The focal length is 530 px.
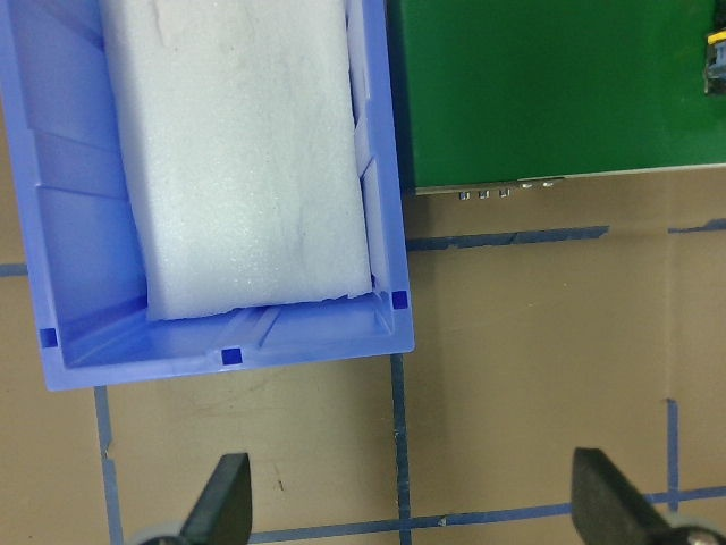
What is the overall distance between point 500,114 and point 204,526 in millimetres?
320

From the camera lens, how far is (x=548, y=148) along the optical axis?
0.360 meters

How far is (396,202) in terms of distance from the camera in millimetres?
293

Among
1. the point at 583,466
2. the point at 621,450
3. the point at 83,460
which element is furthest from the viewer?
the point at 621,450

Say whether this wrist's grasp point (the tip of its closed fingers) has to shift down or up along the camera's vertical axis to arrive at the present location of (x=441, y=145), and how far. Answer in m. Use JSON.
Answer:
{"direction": "up", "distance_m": 0.145}

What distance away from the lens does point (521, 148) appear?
35.9 centimetres

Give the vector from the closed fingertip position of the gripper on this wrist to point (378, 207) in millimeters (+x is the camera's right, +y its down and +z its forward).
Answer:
(-6, -96, 141)

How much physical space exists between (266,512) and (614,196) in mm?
399

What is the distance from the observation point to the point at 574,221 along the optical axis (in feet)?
1.457

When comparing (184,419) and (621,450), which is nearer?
(184,419)

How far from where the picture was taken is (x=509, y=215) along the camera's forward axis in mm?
440

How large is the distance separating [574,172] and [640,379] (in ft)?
0.702

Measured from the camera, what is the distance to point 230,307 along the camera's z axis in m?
0.399

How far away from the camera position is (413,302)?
0.441m

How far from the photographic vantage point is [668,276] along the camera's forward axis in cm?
45.4

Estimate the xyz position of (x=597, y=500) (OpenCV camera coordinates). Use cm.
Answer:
(5.6, 5.5, 12.8)

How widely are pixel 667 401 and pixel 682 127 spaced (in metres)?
0.240

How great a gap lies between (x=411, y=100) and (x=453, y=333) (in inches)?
7.69

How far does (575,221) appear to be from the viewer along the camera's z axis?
44.4 cm

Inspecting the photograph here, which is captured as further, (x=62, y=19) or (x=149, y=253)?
(x=149, y=253)

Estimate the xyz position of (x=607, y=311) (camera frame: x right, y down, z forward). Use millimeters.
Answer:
(208, 32, 453)

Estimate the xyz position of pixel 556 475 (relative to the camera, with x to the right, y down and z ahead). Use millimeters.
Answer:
(168, 177, 463)

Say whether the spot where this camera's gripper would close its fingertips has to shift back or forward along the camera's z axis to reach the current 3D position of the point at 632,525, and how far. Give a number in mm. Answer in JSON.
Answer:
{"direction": "back", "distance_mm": 50}

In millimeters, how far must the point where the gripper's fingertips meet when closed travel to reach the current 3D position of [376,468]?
311

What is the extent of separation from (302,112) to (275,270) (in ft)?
0.392

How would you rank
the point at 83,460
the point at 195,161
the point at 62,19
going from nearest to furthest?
the point at 62,19 < the point at 195,161 < the point at 83,460

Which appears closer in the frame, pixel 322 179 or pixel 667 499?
pixel 322 179
